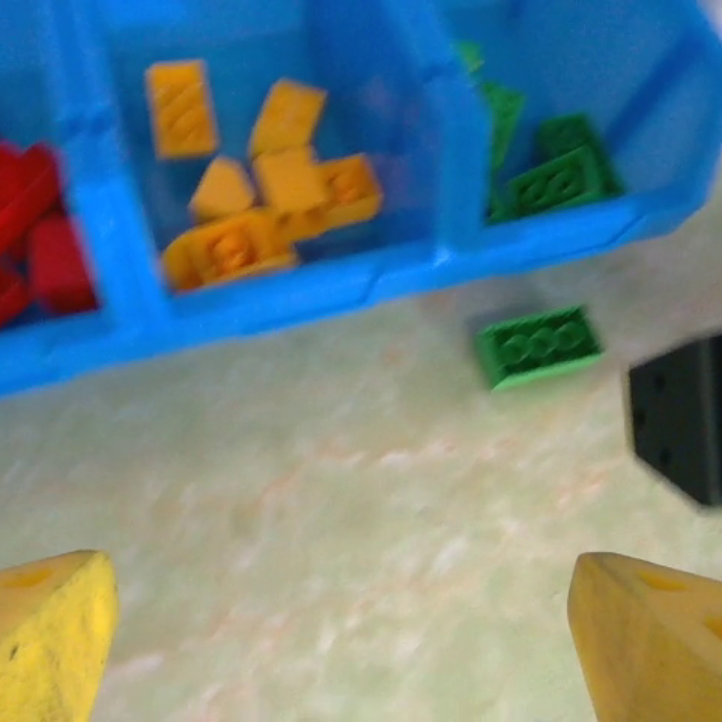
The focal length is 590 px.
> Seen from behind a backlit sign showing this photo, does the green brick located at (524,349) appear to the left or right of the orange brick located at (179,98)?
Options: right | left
left
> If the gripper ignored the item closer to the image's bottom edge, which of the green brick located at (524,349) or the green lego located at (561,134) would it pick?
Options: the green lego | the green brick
the green lego
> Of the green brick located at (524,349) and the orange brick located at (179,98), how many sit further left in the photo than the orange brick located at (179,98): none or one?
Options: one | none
none
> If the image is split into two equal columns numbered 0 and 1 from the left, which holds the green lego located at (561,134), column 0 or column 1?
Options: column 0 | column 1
column 1
